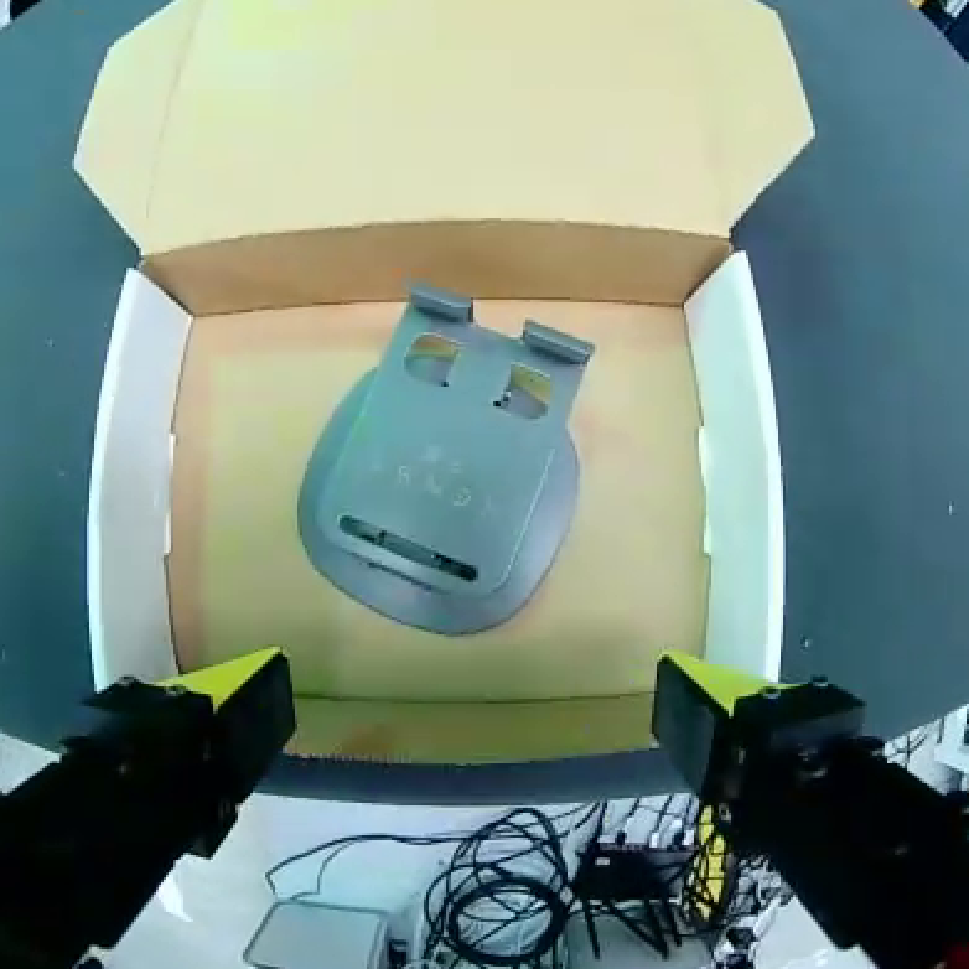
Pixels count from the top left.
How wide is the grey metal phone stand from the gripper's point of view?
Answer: Just about 8.2 centimetres.
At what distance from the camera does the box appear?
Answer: Its depth is about 14.3 centimetres.
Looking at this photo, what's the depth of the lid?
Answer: About 13.1 centimetres.
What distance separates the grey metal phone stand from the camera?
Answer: Approximately 14.5 centimetres.
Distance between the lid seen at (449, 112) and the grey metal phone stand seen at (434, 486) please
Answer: About 11.3 centimetres.
